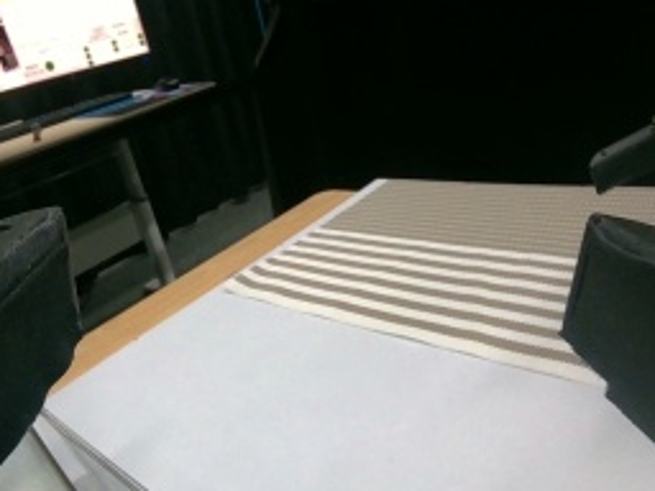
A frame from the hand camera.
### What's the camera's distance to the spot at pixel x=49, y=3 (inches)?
60 inches.

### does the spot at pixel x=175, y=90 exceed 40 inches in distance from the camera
Yes.

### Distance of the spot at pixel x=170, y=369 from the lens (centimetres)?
43 centimetres.

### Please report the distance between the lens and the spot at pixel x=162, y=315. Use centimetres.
55 centimetres.

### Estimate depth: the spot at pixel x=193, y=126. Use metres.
2.47 metres.

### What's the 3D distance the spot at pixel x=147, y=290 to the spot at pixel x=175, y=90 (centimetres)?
79 centimetres.

